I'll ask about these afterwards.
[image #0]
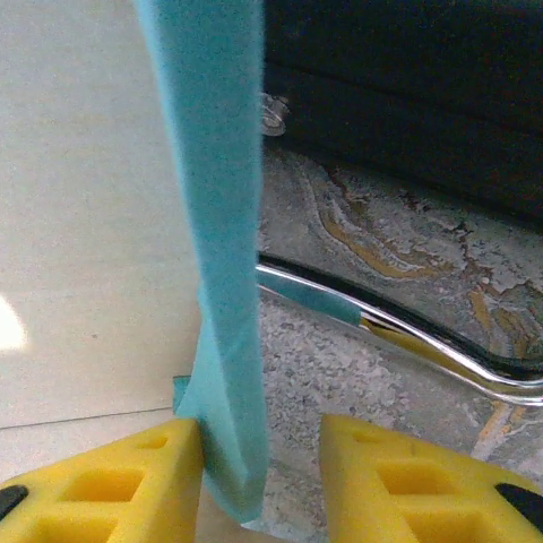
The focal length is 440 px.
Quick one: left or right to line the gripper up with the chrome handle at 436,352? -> right
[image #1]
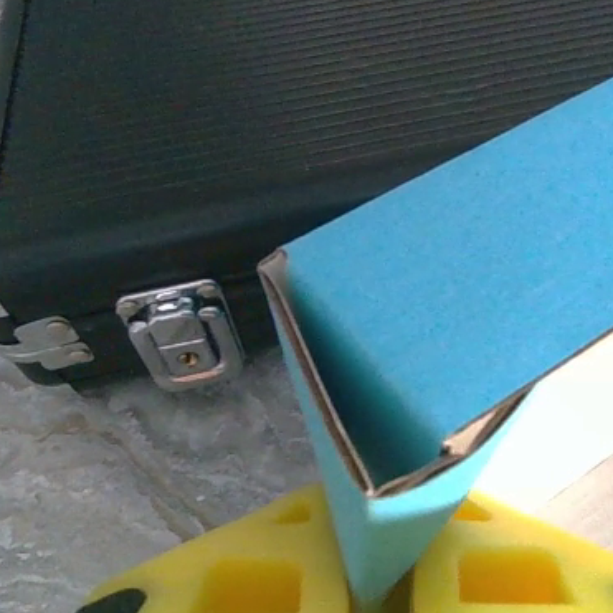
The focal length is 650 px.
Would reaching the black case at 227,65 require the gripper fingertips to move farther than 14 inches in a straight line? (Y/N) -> N.
